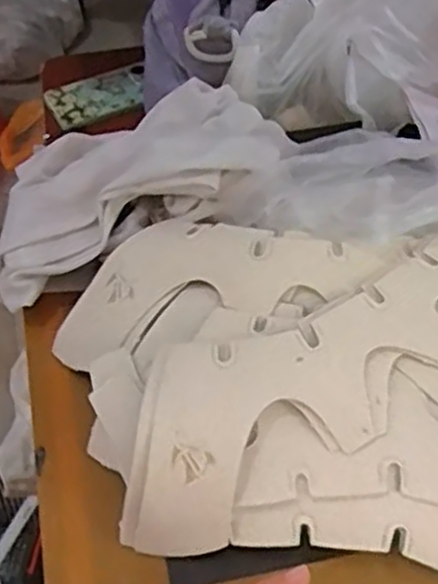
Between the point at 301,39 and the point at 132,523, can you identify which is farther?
the point at 301,39

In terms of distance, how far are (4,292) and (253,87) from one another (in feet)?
0.73

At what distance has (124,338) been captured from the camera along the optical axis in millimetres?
351

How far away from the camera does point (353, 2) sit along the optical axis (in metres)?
0.46

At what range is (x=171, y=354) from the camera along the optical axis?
1.063ft

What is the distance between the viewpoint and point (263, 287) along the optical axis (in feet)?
1.12

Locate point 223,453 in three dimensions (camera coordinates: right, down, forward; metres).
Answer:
(0.002, 0.067, 0.301)

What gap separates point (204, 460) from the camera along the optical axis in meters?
0.30

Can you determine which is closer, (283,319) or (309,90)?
(283,319)

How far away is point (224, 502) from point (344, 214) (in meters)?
0.15

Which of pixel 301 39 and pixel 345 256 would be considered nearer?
pixel 345 256

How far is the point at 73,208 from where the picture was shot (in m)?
0.39

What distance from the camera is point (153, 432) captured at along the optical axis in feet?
0.98

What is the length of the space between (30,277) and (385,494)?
0.20 meters

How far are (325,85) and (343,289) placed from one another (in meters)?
0.21

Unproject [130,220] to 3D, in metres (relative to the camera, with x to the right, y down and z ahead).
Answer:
(-0.049, -0.040, 0.392)

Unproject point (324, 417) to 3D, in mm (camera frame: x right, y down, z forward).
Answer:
(45, 53, 309)

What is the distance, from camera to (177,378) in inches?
12.26

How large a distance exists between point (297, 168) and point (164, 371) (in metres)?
0.12

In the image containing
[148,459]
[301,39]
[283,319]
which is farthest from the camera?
[301,39]

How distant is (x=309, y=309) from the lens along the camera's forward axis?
336mm

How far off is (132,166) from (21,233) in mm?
72

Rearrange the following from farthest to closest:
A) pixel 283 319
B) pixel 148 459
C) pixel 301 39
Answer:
pixel 301 39 → pixel 283 319 → pixel 148 459
